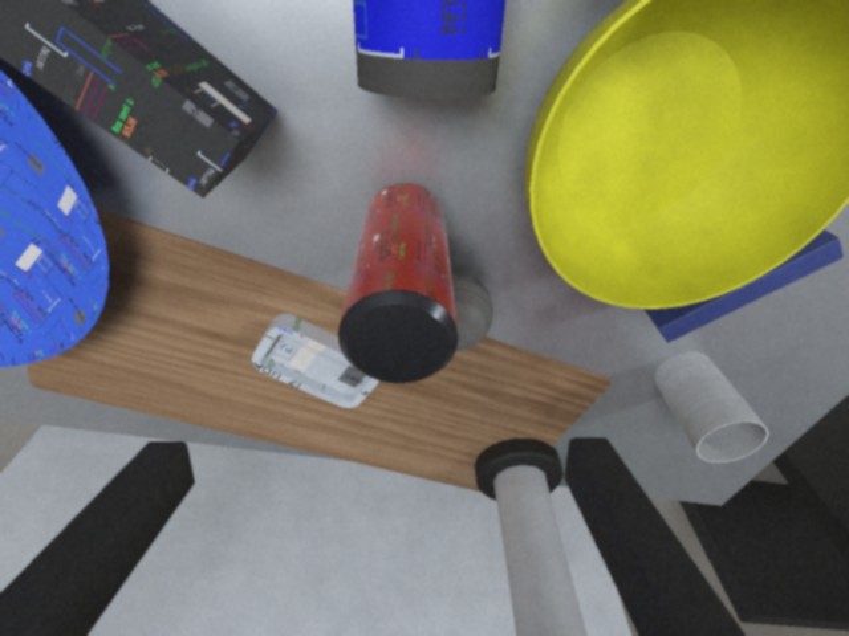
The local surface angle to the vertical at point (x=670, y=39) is 88 deg.
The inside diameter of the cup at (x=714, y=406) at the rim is 1.9 inches.
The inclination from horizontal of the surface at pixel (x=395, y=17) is 24 deg.
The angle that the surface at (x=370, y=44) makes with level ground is 48 deg.
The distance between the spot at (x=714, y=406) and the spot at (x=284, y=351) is 13.2 inches.
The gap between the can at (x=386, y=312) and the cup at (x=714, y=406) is 9.1 inches.
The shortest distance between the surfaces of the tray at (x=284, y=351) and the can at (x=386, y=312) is 3.6 inches.
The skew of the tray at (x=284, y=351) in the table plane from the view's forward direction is 54 deg.
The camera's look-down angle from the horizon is 53 deg.
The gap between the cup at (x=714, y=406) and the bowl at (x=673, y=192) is 4.5 inches.
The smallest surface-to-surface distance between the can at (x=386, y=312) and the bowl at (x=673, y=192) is 1.9 inches.
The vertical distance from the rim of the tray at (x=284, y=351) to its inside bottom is 0.4 inches.
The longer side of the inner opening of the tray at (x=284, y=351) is 3.3 inches.
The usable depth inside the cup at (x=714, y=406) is 2.8 inches.
